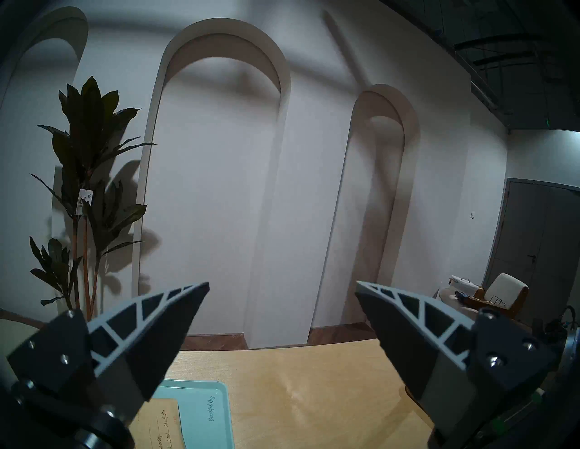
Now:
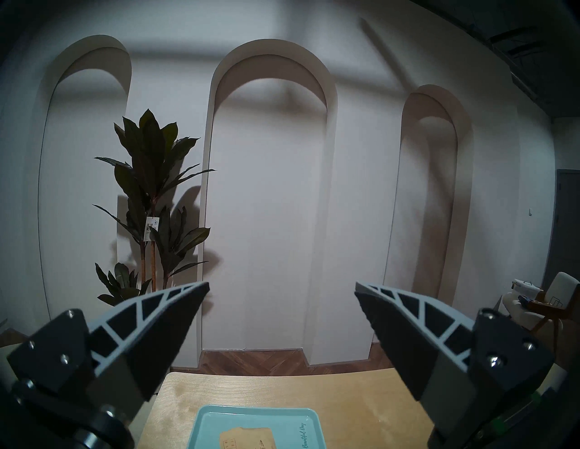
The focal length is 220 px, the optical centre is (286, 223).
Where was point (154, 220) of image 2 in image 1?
[87, 194]
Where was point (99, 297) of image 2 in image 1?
[31, 271]
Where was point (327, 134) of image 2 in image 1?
[278, 121]
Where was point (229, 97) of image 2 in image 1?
[181, 72]
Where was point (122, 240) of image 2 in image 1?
[57, 214]
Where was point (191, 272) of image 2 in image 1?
[126, 251]
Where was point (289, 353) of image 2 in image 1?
[229, 337]
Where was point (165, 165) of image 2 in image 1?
[103, 135]
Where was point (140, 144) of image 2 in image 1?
[79, 112]
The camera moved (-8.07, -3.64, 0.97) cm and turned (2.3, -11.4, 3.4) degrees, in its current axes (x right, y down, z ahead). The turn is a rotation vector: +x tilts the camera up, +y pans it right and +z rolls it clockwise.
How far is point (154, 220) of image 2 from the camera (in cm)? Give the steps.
Same point in image 1: (87, 194)
Lens distortion: too large to triangulate
Estimated depth ≈ 107.0 cm
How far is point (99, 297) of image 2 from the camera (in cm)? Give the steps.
Same point in image 1: (31, 271)
Lens distortion: too large to triangulate
Estimated depth ≈ 87.3 cm
